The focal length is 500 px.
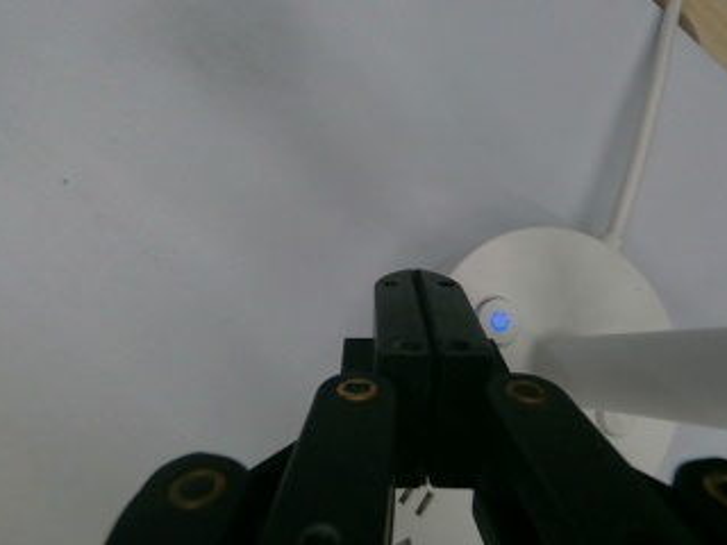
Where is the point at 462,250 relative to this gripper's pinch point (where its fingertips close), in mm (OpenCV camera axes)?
(31, -15, 84)

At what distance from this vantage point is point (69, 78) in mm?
178

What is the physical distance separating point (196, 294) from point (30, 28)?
11.5cm

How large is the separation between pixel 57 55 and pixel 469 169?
16.1 cm

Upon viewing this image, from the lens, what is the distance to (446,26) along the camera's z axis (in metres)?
0.212

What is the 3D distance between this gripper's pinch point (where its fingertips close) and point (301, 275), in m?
0.077

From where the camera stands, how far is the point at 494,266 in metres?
0.167

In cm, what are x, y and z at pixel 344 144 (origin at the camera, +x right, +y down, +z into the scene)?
(-0.8, -5.1, 19.4)

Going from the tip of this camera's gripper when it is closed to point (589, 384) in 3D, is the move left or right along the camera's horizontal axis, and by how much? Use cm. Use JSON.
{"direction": "right", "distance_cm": 5.7}

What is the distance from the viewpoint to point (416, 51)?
20.8cm

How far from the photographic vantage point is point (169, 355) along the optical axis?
169 millimetres

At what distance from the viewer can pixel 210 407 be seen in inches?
6.66

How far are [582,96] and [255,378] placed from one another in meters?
0.185

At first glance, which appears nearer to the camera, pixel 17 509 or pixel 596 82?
pixel 17 509

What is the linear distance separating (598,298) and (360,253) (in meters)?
0.086

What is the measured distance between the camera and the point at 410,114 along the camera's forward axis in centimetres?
20.2

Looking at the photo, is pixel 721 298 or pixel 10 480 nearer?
pixel 10 480

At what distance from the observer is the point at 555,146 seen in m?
0.213

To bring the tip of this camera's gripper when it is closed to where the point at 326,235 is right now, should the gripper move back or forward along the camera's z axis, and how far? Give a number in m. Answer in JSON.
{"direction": "forward", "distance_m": 0.075}

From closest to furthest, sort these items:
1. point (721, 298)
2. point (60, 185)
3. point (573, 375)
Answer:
point (573, 375)
point (60, 185)
point (721, 298)

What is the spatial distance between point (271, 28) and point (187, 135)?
0.056 meters

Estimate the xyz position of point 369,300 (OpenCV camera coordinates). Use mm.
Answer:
(2, 11, 186)

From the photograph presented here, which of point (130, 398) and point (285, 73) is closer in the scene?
point (130, 398)

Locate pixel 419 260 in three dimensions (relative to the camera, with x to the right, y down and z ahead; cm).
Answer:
(2.2, -0.5, 19.3)

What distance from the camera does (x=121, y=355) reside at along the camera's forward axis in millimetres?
166

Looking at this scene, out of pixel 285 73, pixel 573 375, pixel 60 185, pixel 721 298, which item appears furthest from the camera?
pixel 721 298

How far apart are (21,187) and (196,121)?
0.209 ft
